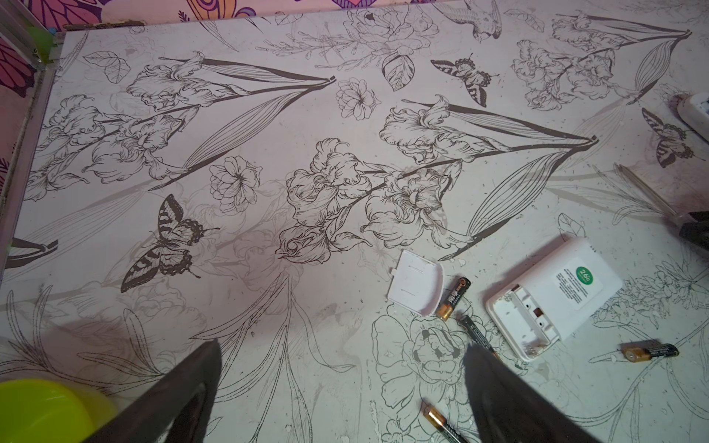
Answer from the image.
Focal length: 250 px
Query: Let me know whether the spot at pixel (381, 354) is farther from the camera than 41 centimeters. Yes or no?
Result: No.
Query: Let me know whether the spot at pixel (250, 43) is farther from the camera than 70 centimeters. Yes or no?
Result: No.
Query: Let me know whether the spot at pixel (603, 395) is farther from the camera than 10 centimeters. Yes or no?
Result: Yes.
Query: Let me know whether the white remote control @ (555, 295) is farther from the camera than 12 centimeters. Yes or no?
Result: Yes.
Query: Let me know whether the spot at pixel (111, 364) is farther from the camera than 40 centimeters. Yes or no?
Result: No.
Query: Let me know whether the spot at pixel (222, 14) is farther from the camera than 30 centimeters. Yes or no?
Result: Yes.
